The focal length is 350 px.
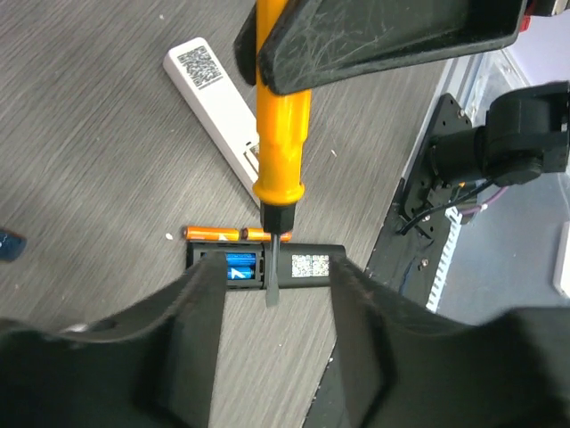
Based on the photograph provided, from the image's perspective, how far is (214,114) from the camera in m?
0.27

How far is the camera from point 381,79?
41.3 centimetres

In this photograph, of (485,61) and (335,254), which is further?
(485,61)

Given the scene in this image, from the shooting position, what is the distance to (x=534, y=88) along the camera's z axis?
1.095 ft

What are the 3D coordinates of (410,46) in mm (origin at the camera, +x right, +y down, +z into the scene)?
(38, -52, 107)

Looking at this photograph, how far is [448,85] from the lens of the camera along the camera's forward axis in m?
0.49

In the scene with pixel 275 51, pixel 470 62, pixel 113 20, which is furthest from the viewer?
pixel 470 62

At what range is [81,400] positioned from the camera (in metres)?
0.05

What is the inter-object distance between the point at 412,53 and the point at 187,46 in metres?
0.21

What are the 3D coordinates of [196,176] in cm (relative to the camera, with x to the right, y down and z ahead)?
(-7.1, -3.2, 27.8)

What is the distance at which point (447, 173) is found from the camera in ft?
1.36

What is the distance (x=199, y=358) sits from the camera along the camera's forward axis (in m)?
0.10

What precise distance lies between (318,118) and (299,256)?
0.14 m

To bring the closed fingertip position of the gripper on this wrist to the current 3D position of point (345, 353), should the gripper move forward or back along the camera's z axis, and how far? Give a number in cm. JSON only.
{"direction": "back", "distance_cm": 4.0}

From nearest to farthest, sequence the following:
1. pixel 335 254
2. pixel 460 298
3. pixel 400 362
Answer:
pixel 400 362, pixel 335 254, pixel 460 298

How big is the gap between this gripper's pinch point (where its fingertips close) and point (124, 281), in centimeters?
14.6

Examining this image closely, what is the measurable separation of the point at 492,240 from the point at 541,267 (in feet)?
0.55

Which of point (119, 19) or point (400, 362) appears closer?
point (400, 362)

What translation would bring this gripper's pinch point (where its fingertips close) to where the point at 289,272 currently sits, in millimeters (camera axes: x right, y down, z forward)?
(6, 30, 151)

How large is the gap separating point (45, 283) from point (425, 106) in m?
0.45

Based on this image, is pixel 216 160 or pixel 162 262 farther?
pixel 216 160

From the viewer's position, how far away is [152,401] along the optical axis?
0.07m

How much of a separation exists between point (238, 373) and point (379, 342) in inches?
9.46

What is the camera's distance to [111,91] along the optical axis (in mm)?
249

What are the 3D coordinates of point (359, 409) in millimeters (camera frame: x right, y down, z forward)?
(19, 51, 92)

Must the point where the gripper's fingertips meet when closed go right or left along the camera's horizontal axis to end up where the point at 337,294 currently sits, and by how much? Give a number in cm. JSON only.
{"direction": "right", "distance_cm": 2.1}

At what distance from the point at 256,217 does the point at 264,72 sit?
21.5 centimetres
